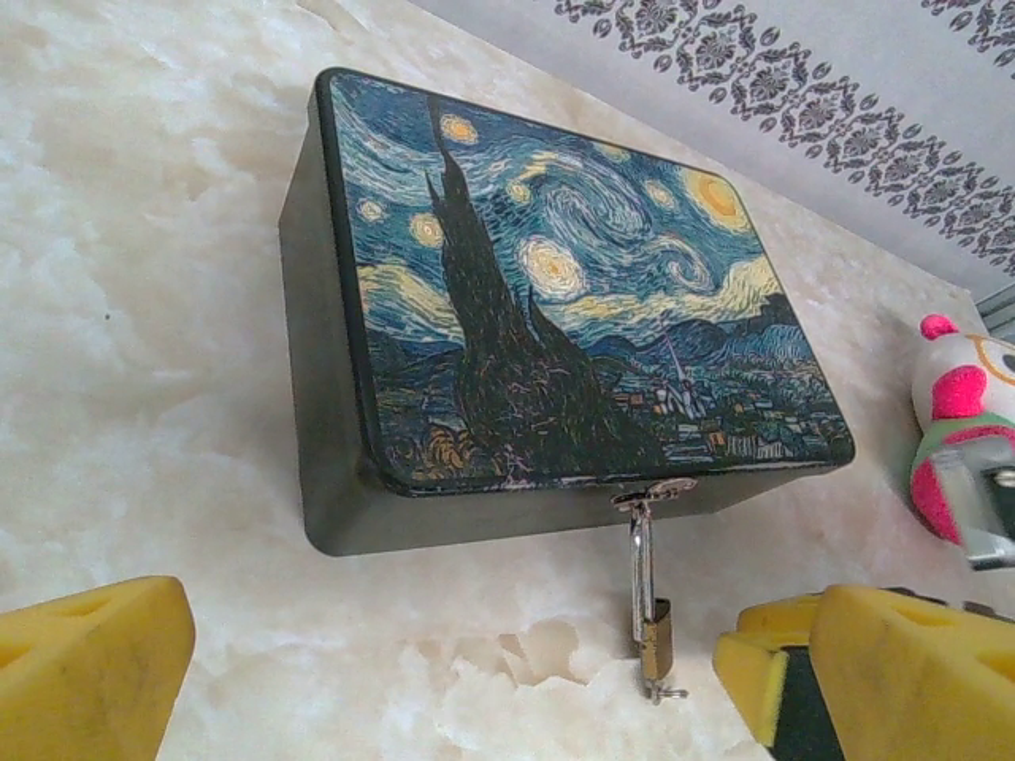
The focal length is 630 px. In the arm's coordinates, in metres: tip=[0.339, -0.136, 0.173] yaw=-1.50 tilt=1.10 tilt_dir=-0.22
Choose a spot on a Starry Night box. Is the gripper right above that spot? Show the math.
Starry Night box: at (541, 317)
Going straight down, the gripper lands at: (268, 704)
Error right in the picture ≈ 0.056 m
Error up in the picture ≈ 0.127 m
Picture right, in the arm's axes = (cos(yaw), sin(yaw)) = (cos(-1.50), sin(-1.50)) = (0.071, -0.997)
Picture up, in the arm's axes = (-sin(yaw), cos(yaw)) = (0.997, 0.071)
Move = error right × picture right + error up × picture up = 0.056 × (0.071, -0.997) + 0.127 × (0.997, 0.071) = (0.131, -0.047) m
Target = tip + move = (0.339, -0.136) + (0.131, -0.047) = (0.470, -0.183) m
Distance to move = √(0.131² + (-0.047)²) = 0.139 m
Lined up (within 0.02 m)? 0.139 ≥ 0.02, so no
